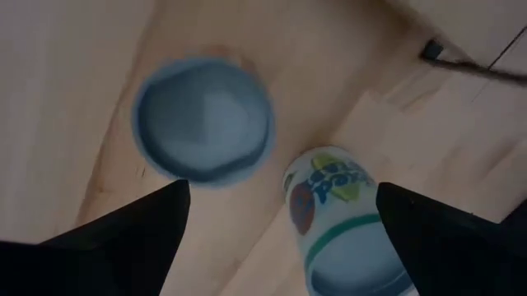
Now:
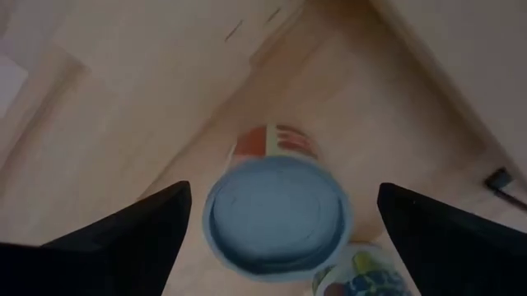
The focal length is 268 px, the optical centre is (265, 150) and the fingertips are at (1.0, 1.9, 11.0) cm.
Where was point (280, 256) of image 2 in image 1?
[223, 162]
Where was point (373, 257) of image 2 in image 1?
[330, 155]
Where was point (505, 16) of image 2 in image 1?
out of view
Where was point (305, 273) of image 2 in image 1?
[244, 172]
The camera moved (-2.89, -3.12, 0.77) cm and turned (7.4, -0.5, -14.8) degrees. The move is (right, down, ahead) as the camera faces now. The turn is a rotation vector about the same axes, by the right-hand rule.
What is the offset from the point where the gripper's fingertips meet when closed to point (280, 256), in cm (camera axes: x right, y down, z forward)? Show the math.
Match in image 1: (223, 162)
Lens distortion: small
With the camera's turn undone = (223, 162) rotated by (-7.4, 0.5, 14.8) degrees = (219, 186)
Disparity in y = 186 − 256 = -70 px
Pixels from centre = 186 − 150 = 36 px
Depth = (focal length × move down − pixels from centre × move ahead) / disparity = (268 × (-3.12) − 36 × 0.77) / (-70) = (-836.16 − 27.72) / (-70) = -863.88 / (-70) = 12.3 cm
Right of the camera = (x − centre x) × depth / focal length = (280 − 265) × 12.3 / 268 = 0.7 cm
Down from the camera = (y − centre y) × depth / focal length = (256 − 150) × 12.3 / 268 = 4.9 cm
Offset = (right, down, depth) − fingertips = (0.7, 4.9, 12.3) − (1.0, 1.9, 11.0) = (-0.3, 3.0, 1.3) cm
Would the fingertips close on that exact spot? no
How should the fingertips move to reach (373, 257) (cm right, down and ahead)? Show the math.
Match in image 1: (330, 155)
Lens distortion: small
With the camera's turn undone = (330, 155) rotated by (-7.4, 0.5, 14.8) degrees = (325, 207)
Disparity in y = 207 − 257 = -50 px
Pixels from centre = 207 − 150 = 57 px
Depth = (focal length × move down − pixels from centre × move ahead) / disparity = (268 × (-3.12) − 57 × 0.77) / (-50) = (-836.16 − 43.89) / (-50) = -880.05 / (-50) = 17.6 cm
Right of the camera = (x − centre x) × depth / focal length = (373 − 265) × 17.6 / 268 = 7.1 cm
Down from the camera = (y − centre y) × depth / focal length = (257 − 150) × 17.6 / 268 = 7.0 cm
Offset = (right, down, depth) − fingertips = (7.1, 7.0, 17.6) − (1.0, 1.9, 11.0) = (6.1, 5.1, 6.6) cm
Would the fingertips close on that exact spot? no
